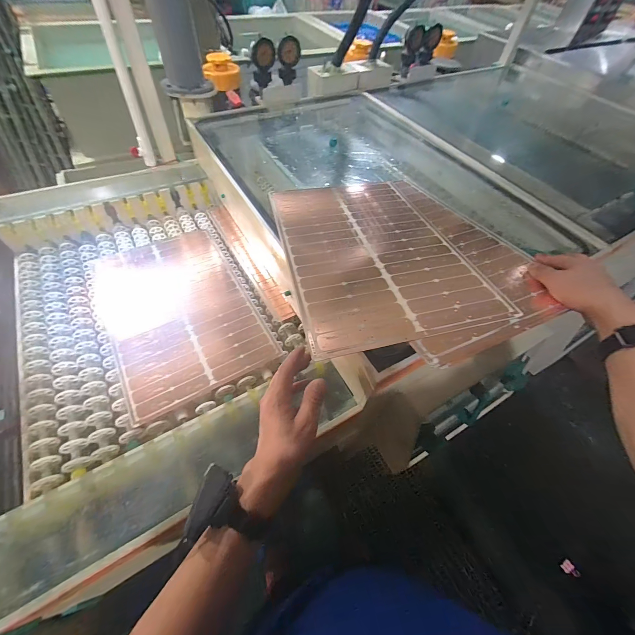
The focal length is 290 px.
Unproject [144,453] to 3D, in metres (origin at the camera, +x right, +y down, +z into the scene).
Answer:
(-0.275, 0.215, 0.467)

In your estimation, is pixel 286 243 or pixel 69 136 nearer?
pixel 286 243

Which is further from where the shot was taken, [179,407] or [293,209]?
[293,209]

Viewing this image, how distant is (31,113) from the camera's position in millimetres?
1545

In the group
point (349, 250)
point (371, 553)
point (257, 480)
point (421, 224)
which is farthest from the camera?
point (371, 553)

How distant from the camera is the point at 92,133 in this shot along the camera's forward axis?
1.76 m

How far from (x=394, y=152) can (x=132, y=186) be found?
849 mm

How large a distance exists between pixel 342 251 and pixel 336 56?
2.776 feet

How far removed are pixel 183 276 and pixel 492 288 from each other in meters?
0.70

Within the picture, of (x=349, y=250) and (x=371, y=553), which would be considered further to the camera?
(x=371, y=553)

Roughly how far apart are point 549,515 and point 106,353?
1.70m

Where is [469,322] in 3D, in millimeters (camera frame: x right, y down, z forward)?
(214, 8, 414)

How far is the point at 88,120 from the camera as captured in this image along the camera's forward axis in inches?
67.94

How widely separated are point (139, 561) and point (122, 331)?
44.0 cm

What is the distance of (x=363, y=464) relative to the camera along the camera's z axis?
0.89 m

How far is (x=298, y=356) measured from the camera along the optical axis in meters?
0.40

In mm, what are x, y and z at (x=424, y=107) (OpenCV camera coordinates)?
(401, -786, 1102)

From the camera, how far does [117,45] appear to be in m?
0.70

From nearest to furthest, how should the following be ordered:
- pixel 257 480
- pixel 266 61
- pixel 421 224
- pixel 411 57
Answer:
pixel 257 480 < pixel 421 224 < pixel 266 61 < pixel 411 57

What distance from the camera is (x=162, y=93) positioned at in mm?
875

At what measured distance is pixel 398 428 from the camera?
0.66 m

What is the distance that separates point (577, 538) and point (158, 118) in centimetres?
204.4

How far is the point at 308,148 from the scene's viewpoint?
87.6 centimetres
